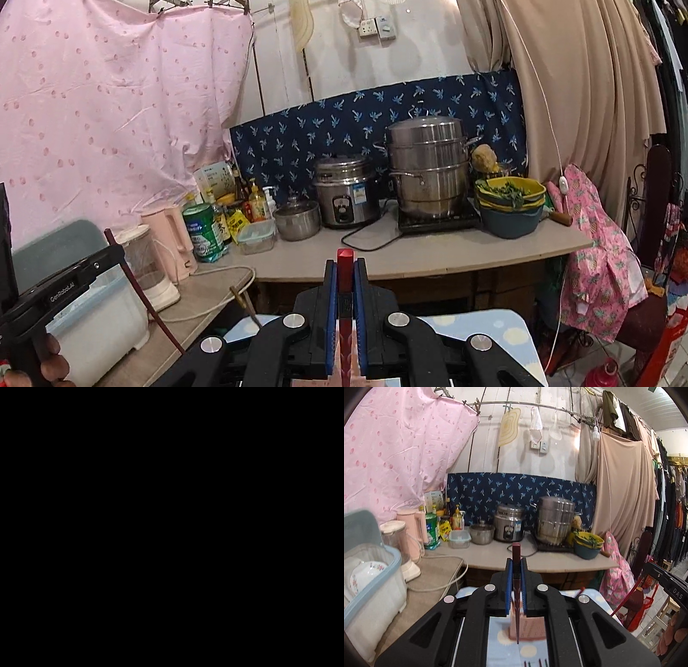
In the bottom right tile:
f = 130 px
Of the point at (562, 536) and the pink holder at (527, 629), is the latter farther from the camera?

No.

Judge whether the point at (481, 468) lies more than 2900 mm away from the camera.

No.

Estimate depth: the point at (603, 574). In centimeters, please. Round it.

Roughly 88 cm from the viewpoint.

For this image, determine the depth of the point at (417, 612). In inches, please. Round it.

It's roughly 11 in from the lens.

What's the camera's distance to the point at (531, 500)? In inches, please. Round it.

I'd estimate 47 in.

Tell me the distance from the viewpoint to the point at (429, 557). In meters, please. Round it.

It's roughly 0.59 m from the lens.

